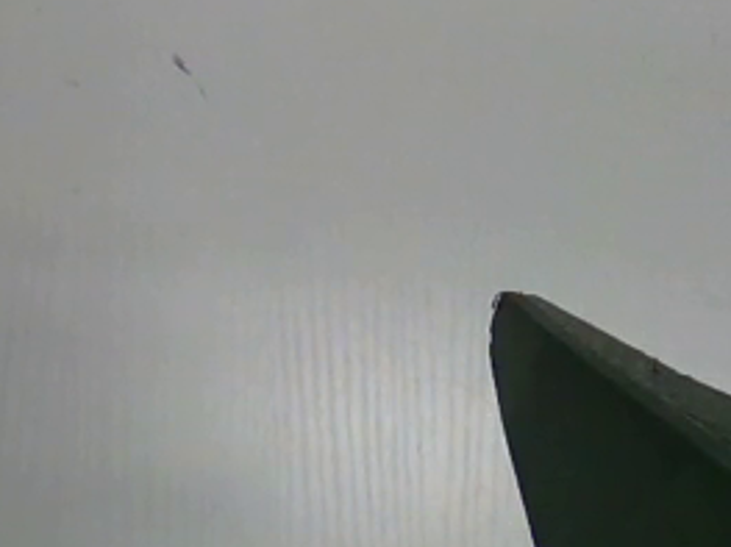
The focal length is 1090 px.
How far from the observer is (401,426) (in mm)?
334

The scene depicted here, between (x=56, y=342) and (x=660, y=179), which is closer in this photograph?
(x=56, y=342)

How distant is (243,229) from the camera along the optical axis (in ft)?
1.08

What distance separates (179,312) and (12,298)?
5.0cm

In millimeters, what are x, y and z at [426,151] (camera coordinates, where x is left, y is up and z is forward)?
(-18, 38, 344)

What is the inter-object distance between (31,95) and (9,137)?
0.01m

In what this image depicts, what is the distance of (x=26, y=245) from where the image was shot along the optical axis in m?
0.32

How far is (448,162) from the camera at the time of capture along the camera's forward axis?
34.5 cm

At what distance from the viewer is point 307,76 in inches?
13.32

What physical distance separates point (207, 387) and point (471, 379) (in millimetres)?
80

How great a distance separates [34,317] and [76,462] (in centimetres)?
4.4

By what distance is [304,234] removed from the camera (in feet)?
1.09

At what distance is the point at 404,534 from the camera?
1.088 feet

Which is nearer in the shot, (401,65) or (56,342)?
(56,342)

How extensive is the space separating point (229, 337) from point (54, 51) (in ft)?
0.34

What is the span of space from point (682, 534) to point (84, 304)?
0.24 meters

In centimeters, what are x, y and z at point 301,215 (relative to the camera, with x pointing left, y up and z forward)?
(2.0, 1.8, 33.4)

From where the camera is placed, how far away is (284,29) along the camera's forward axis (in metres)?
0.34

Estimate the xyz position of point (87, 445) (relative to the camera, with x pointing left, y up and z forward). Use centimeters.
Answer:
(8.1, -5.0, 31.4)

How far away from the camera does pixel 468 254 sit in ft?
1.13
